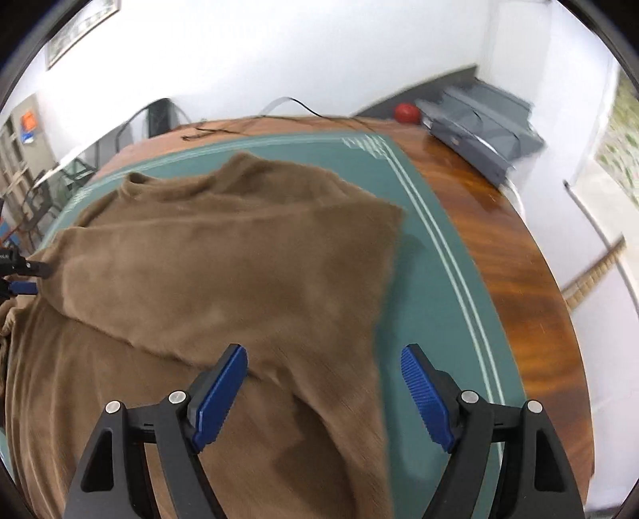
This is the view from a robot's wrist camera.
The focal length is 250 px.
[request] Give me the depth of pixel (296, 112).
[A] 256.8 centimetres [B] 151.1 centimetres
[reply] [B]
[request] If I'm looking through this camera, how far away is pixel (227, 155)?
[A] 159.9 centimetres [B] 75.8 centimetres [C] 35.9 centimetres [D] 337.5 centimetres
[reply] [C]
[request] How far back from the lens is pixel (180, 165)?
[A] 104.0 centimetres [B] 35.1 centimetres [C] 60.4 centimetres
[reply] [B]
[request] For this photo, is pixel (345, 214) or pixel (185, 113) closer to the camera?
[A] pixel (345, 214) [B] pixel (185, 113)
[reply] [A]
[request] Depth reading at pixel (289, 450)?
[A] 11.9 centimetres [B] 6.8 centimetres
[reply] [A]
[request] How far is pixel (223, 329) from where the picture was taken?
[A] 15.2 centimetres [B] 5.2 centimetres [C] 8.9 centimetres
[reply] [A]
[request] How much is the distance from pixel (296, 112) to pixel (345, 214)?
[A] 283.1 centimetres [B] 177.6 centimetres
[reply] [B]
